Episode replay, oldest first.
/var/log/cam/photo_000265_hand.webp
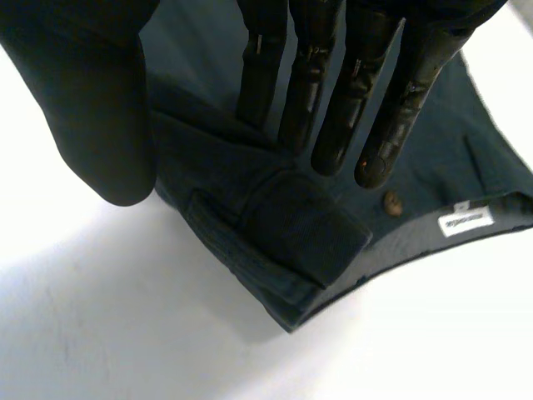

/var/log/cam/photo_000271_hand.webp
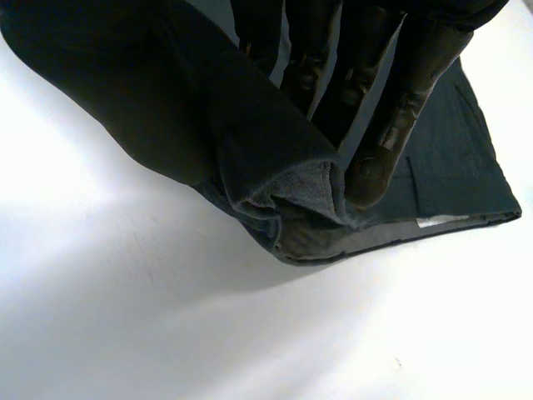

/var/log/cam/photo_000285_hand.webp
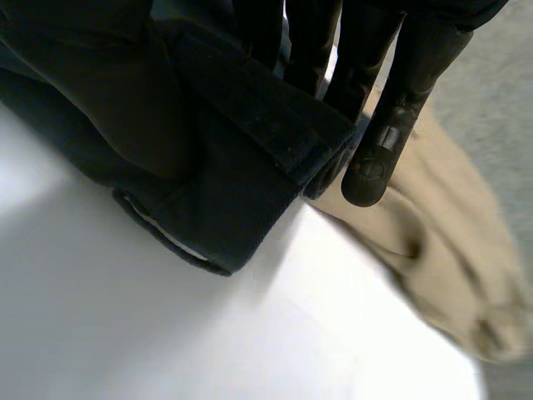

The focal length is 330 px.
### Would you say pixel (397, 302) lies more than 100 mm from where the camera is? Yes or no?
Yes.

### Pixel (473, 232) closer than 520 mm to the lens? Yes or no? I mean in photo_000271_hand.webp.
Yes.

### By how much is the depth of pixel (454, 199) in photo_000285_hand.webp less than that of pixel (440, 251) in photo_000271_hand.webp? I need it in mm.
41 mm.

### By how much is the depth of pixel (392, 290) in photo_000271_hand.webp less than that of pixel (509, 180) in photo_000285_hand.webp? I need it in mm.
361 mm.

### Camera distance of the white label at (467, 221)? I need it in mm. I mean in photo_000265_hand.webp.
271 mm.

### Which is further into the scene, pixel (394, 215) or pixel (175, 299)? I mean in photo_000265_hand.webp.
Pixel (394, 215).

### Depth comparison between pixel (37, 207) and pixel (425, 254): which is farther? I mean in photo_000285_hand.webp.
Pixel (425, 254).

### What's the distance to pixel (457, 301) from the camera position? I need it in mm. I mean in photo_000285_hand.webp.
241 mm.

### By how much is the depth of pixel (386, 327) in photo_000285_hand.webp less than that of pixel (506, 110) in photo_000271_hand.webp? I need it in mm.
211 mm.

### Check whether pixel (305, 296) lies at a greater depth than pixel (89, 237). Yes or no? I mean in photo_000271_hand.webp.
Yes.

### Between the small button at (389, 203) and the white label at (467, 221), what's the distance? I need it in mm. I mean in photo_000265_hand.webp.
84 mm.

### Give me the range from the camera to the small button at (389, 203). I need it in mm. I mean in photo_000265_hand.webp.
242 mm.

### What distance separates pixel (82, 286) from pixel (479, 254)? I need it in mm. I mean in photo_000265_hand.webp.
296 mm.

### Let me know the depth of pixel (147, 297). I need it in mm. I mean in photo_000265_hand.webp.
161 mm.

